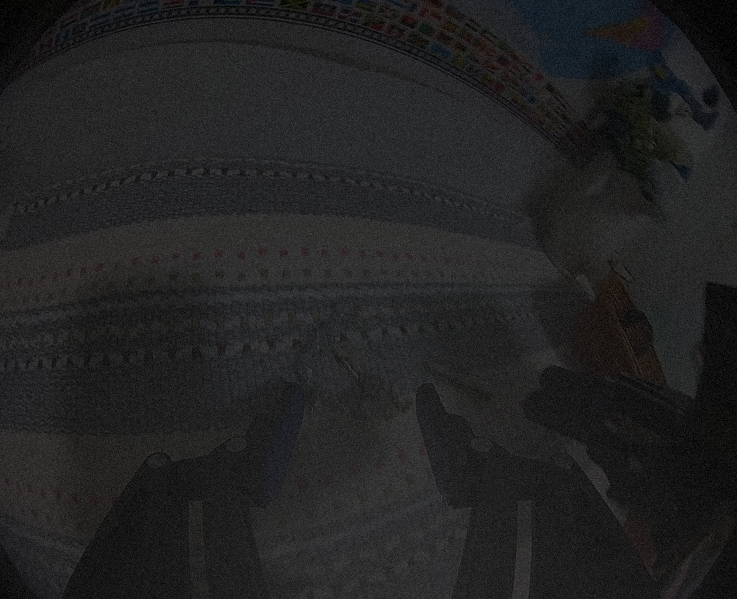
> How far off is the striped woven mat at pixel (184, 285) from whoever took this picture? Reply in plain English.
I'd say 12.7 cm.
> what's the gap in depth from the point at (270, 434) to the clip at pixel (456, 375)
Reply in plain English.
Roughly 8.2 cm farther from the camera.
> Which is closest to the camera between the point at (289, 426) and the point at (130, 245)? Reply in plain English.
The point at (289, 426), by the look of it.
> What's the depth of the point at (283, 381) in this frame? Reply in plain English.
12.7 cm or so.
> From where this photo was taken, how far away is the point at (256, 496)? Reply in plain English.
The camera is 6.2 cm from the point at (256, 496).
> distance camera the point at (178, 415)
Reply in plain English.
Estimated at 10.0 cm.
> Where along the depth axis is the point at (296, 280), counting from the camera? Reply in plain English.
About 15.6 cm from the camera.
